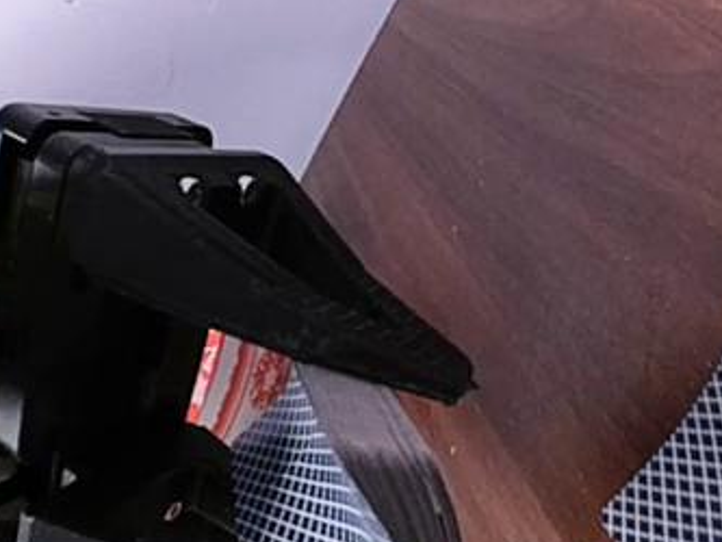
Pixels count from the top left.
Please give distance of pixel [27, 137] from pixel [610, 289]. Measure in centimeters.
About 14.8 centimeters.
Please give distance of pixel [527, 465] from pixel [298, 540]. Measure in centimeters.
About 9.6 centimeters.
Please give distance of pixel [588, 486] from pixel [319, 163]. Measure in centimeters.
About 28.2 centimeters.
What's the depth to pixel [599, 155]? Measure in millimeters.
About 211 millimeters.
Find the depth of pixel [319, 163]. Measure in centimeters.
About 42.0 centimeters.
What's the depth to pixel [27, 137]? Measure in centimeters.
About 13.0 centimeters.
